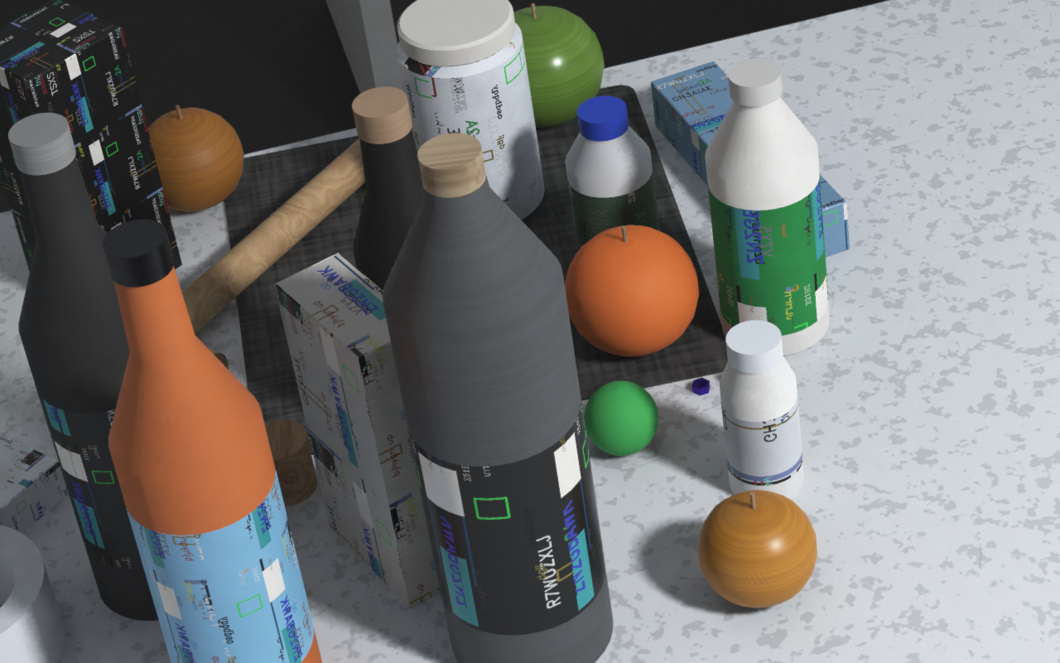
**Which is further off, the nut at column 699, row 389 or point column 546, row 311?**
The nut at column 699, row 389

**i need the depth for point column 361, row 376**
Approximately 4.4 feet

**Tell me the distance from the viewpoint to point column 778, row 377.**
Approximately 4.7 feet

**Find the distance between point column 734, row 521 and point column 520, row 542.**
Approximately 0.4 feet

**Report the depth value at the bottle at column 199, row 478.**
Approximately 4.1 feet

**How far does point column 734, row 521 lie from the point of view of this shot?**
Approximately 4.5 feet

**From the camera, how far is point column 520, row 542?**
Approximately 4.3 feet

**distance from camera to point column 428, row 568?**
Approximately 4.7 feet

